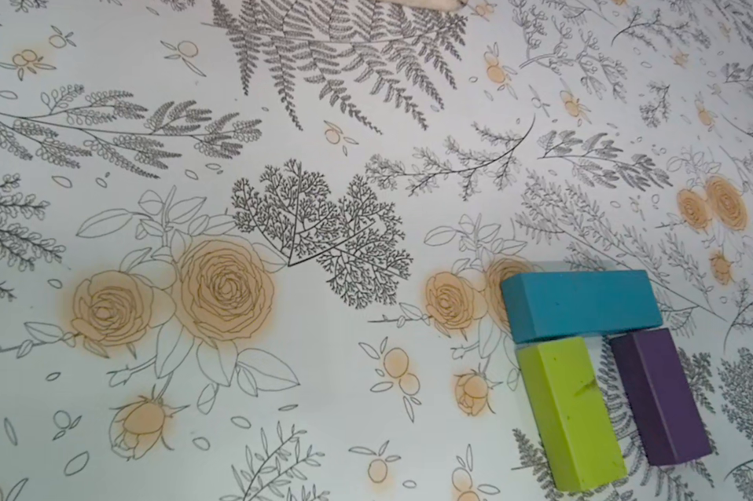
Q: How wide do my fingers need to spread to hold the purple block seen at (675, 441), in m?
A: 0.031 m
Q: What distance is the purple block seen at (675, 441) from the camera at?
(A) 0.068 m (B) 0.250 m (C) 0.162 m (D) 0.105 m
A: B
